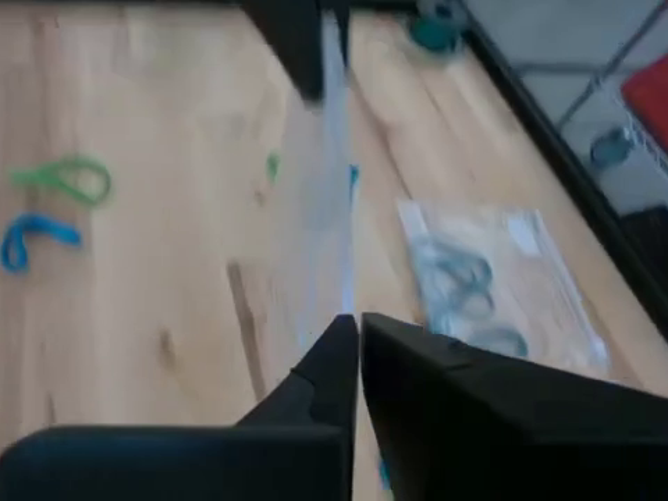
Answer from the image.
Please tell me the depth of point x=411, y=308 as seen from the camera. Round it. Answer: I'd say 35 centimeters.
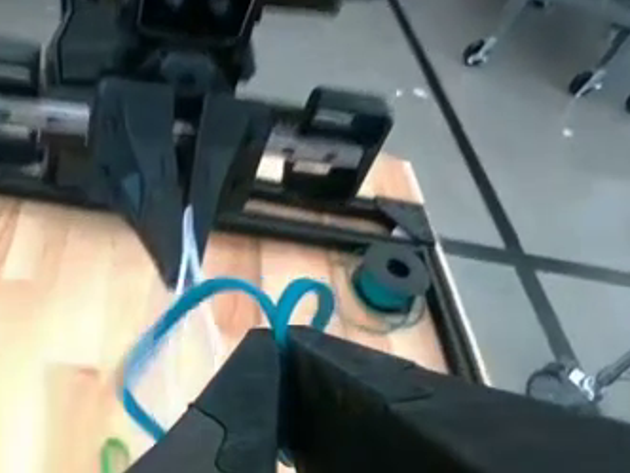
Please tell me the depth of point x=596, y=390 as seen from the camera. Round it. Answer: I'd say 150 centimeters.
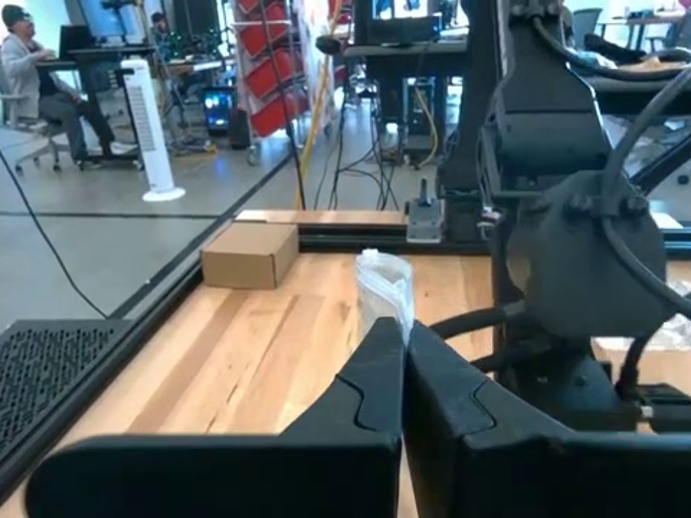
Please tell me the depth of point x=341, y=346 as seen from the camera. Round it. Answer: I'd say 50 centimeters.
